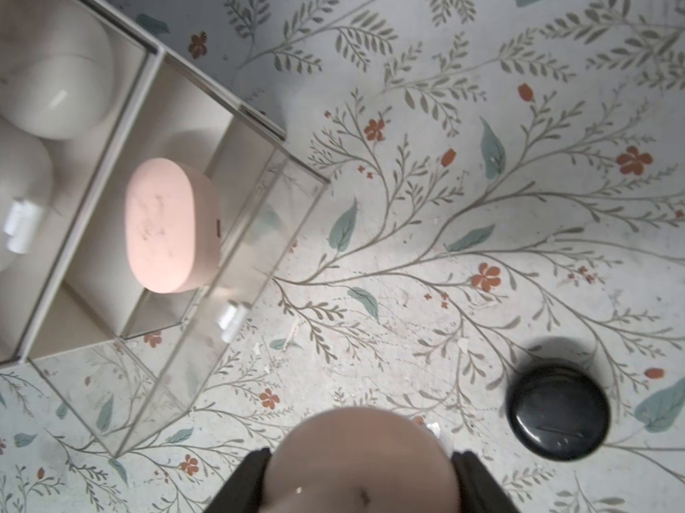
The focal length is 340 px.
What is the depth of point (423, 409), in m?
0.210
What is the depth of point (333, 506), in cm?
7.3
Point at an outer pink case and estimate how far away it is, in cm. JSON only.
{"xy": [173, 235], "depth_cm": 15.5}
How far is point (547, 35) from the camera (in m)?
0.182
